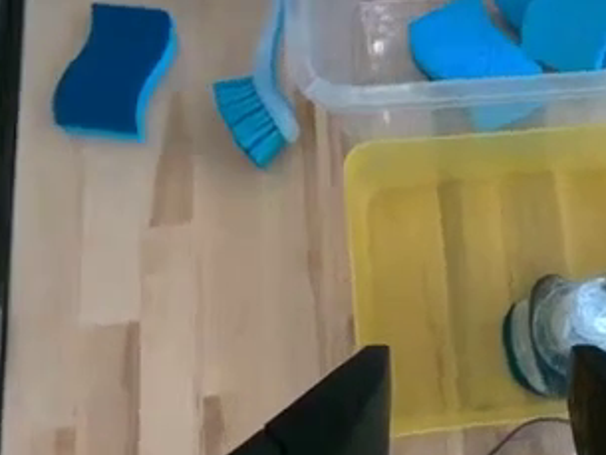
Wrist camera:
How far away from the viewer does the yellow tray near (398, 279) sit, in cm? 45.9 centimetres
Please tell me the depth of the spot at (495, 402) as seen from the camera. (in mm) 423 millimetres
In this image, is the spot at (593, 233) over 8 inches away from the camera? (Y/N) Y
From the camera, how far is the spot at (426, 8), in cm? 51.3 centimetres
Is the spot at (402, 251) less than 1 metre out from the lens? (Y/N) Y
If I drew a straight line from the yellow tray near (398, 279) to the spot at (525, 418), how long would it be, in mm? 131 millimetres
